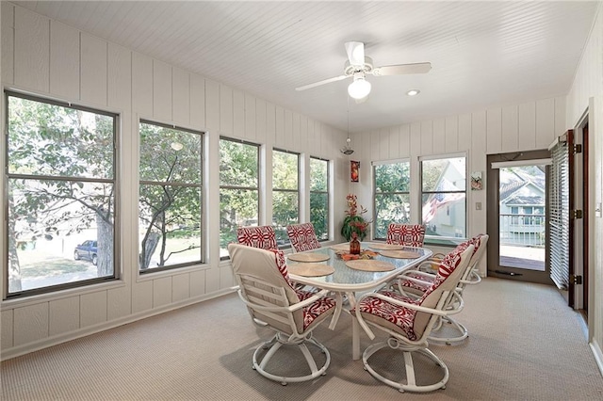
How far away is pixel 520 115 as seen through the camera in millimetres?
4621

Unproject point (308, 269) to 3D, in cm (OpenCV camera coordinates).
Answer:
(6, 56, 233)

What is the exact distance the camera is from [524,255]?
471 centimetres

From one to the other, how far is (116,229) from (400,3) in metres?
3.40

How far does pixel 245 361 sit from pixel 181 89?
10.1ft

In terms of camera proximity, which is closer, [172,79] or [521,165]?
[172,79]

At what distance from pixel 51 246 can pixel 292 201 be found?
11.1 feet

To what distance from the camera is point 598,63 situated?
93.7 inches

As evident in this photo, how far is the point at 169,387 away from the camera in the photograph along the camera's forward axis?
197 cm

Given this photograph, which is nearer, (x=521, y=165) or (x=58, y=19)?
(x=58, y=19)

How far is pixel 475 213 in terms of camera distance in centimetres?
503

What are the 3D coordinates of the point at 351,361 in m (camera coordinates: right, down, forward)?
(0.40, 1.27, 2.27)

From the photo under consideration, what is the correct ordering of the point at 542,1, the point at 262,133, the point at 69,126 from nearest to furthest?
the point at 542,1
the point at 69,126
the point at 262,133

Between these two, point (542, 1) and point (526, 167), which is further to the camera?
point (526, 167)

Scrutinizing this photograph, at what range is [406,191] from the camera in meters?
5.85

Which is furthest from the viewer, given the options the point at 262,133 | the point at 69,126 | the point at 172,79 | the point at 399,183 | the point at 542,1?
the point at 399,183

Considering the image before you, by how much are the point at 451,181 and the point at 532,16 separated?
10.7 ft

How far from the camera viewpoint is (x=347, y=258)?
2.74 metres

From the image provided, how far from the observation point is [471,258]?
2.04 m

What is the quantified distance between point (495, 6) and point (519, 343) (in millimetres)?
2869

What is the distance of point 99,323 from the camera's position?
2.82 m

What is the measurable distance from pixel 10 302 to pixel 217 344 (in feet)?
5.55

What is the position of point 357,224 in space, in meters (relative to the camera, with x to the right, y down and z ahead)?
(0.56, 0.24, 2.90)
